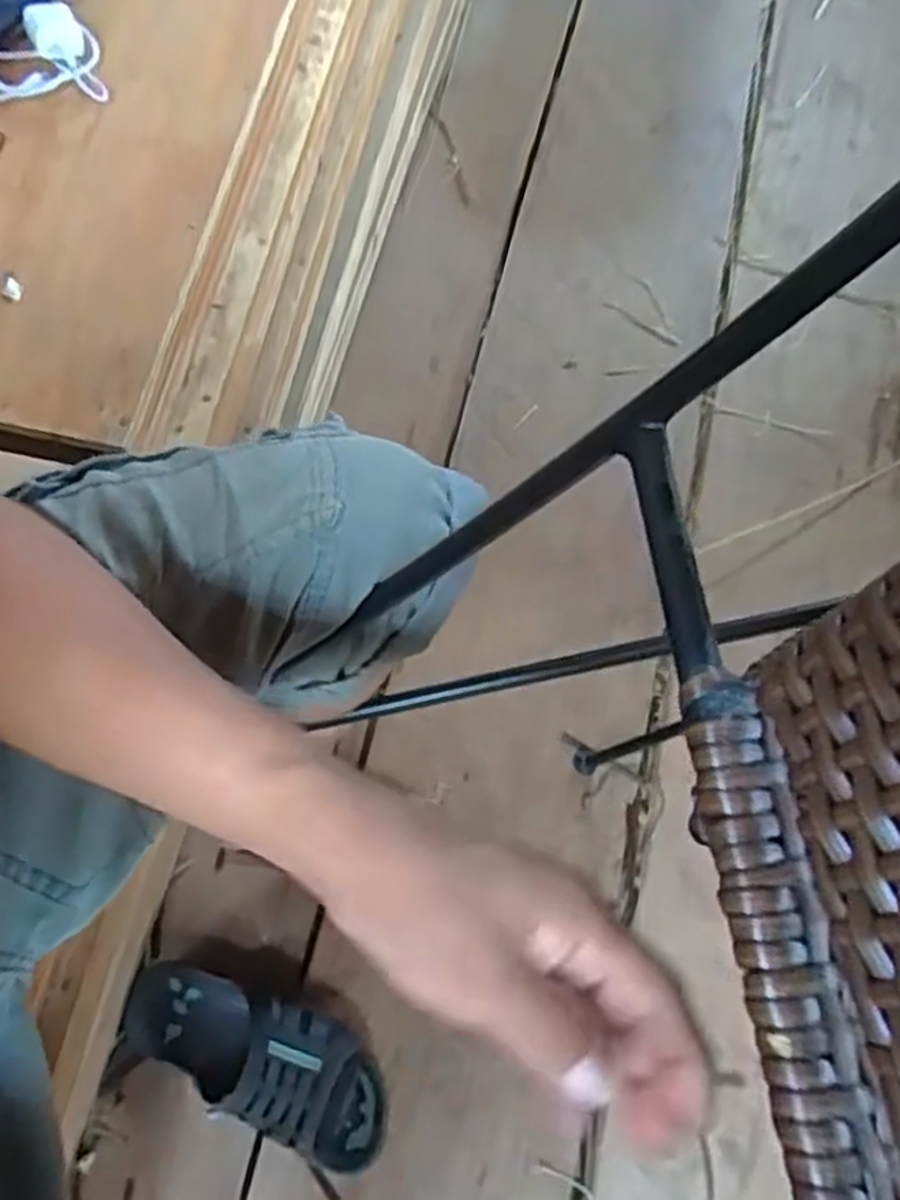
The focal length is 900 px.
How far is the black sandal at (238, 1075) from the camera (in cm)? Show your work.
Opposite edges: (130, 989), (385, 1133)
Actual span ≈ 24.0 cm
Span in pixels = √((385 − 130)² + (1133 − 989)²) = 293 px
Distance = focal length × actual span / span in pixels = 900 × 24.0 / 293 = 73.7 cm
